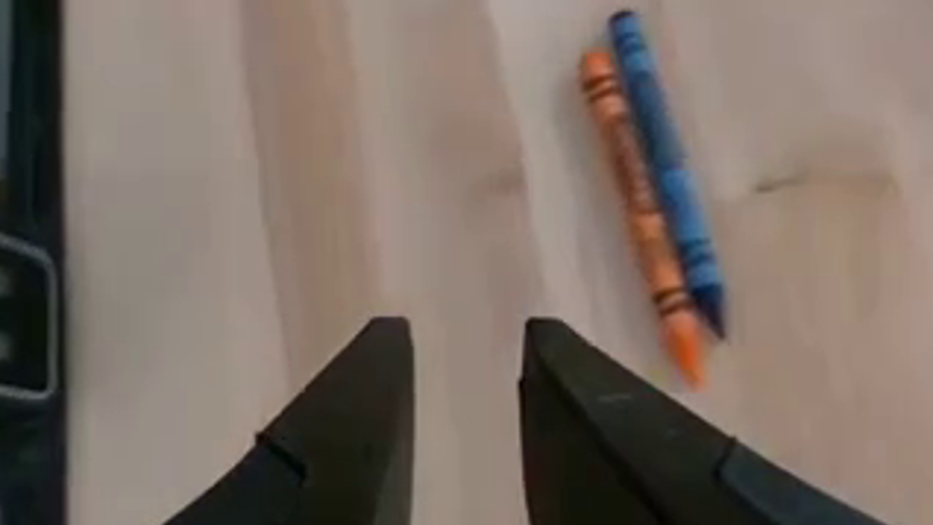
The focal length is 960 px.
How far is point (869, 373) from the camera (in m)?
0.22
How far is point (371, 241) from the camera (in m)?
0.27
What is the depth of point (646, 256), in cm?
23.8
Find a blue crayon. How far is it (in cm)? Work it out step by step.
Location: (688, 230)
Endpoints: (620, 13), (722, 334)
Span in the image = √((722 − 620)² + (334 − 13)²) = 337 px
Real span ≈ 9.0 cm
Distance from the camera = focal length × real span / span in the image = 960 × 9.0 / 337 = 25.6 cm
